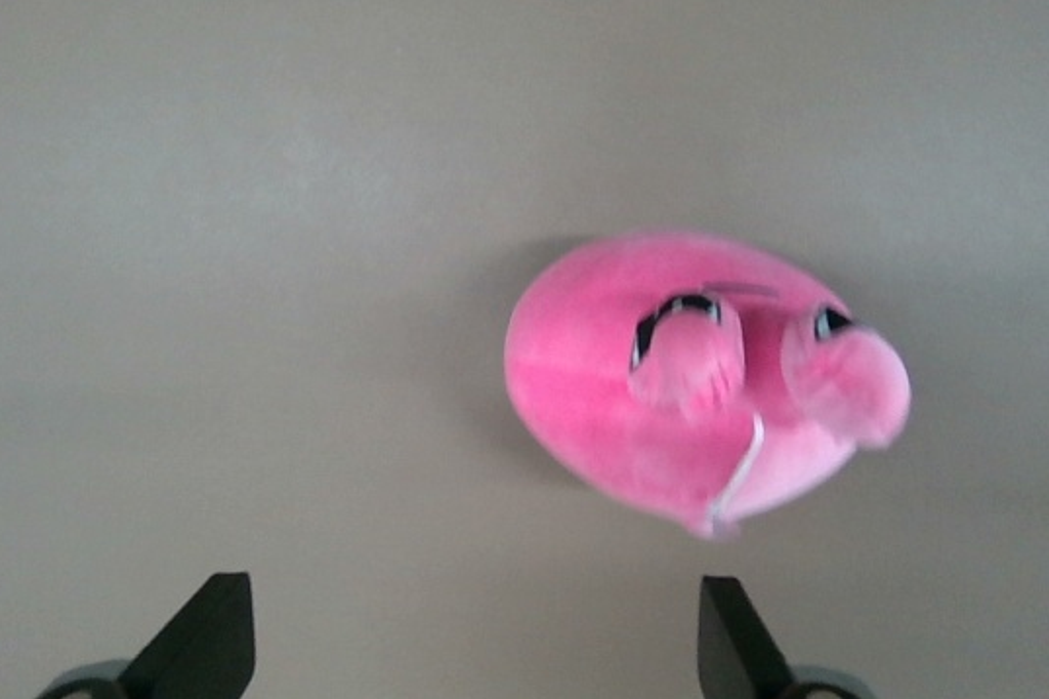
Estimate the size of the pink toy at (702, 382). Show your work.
Physical size ≈ 16.5 cm
Endpoints: (565, 256), (814, 485)
Size in pixels = sqrt((814 - 565)^2 + (485 - 256)^2) = 338 px
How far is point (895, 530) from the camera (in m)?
0.48
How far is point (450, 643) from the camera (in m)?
0.48
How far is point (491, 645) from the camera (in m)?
0.48
